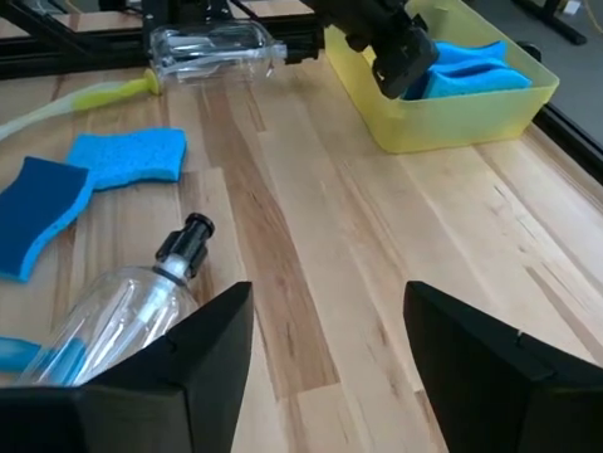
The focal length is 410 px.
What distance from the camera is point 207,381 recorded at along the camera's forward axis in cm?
6.7

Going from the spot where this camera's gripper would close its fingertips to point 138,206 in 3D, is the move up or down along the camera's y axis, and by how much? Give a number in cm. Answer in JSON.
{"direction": "up", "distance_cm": 3.6}

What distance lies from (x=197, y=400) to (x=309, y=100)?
46.2 cm

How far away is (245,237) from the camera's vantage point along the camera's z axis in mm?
345

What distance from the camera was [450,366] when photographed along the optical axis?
3.20 inches

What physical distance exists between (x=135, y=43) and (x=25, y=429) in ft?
1.930

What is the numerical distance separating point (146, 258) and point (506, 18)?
3284mm

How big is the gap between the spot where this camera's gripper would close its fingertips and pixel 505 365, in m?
0.051

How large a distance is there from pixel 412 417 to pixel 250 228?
190 mm

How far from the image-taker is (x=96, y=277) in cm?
31.2

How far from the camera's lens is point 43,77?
0.501m

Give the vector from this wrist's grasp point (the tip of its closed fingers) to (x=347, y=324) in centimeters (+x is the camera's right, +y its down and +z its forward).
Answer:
(2.4, 5.2, 18.6)

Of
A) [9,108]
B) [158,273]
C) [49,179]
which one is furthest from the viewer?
[9,108]

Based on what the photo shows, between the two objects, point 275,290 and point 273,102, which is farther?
point 273,102

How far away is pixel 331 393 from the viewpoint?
262 mm

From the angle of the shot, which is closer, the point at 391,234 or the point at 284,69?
the point at 391,234

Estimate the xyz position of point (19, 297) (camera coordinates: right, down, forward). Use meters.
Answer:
(-0.210, 0.053, 0.297)

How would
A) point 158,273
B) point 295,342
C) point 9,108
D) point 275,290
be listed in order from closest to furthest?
1. point 158,273
2. point 295,342
3. point 275,290
4. point 9,108

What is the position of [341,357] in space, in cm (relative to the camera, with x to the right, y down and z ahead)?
(2.7, 9.0, 27.8)

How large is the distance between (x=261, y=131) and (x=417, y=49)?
179 millimetres

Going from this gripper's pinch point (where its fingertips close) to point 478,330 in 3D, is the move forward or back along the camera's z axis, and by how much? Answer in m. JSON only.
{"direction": "back", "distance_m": 0.034}

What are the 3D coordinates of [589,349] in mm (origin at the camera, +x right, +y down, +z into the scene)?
(205, 87, 289)

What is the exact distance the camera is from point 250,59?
46.8 centimetres

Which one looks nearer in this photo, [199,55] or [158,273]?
[158,273]

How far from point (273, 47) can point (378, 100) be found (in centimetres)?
15.0

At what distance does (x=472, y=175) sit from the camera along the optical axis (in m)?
0.408

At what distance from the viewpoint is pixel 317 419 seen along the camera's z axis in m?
0.251
